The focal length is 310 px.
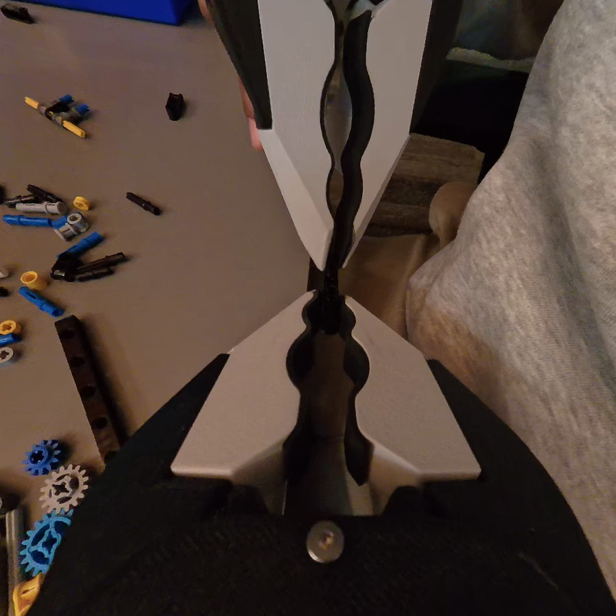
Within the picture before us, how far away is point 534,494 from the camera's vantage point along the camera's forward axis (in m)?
0.055

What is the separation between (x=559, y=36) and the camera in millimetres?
129

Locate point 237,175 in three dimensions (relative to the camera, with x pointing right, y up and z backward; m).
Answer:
(-0.046, 0.088, -0.226)

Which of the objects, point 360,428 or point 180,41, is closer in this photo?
point 360,428

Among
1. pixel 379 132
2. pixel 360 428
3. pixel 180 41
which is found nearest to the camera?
pixel 360 428

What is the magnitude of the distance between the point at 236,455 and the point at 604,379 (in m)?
0.108

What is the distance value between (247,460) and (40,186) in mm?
238

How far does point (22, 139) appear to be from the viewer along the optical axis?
234 mm

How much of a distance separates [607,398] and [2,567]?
21.4 centimetres

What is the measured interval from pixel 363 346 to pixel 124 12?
0.387m

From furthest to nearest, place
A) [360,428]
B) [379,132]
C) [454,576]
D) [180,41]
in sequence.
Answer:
[180,41], [379,132], [360,428], [454,576]

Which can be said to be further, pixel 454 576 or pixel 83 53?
pixel 83 53

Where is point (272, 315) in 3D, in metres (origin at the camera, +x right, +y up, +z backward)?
(-0.018, -0.006, -0.175)

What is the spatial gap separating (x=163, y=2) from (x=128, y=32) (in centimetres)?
3.9

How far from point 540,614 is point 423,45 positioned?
0.161 m

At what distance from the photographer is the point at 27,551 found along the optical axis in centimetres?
11.7

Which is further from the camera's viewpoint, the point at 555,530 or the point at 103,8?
the point at 103,8

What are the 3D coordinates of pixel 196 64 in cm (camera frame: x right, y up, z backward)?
(-9.0, 20.1, -28.7)

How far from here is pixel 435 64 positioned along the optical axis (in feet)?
0.408

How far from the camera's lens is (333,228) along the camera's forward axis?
13.9cm

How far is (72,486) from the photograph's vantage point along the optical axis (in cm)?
12.9

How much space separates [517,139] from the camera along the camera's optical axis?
146 mm

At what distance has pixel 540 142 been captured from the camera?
0.129 metres
